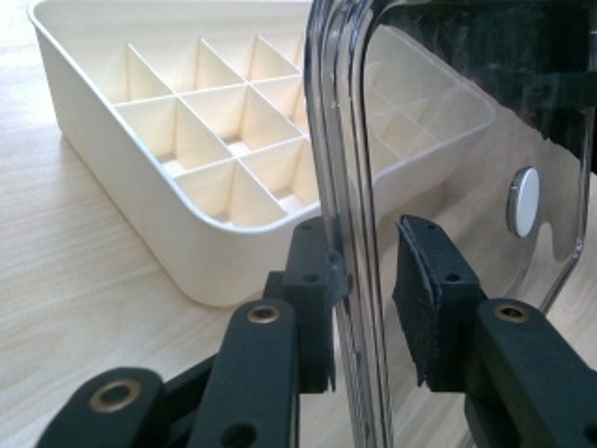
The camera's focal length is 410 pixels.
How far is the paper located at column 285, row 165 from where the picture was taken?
I can't see the paper here.

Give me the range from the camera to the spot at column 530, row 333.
The depth is 64 millimetres.

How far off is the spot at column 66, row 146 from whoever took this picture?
Approximately 276 millimetres.

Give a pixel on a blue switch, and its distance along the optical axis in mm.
I can't answer that: there isn't a blue switch in the photo.

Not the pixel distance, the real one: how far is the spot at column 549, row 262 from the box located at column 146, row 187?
About 299 millimetres, straight-line.

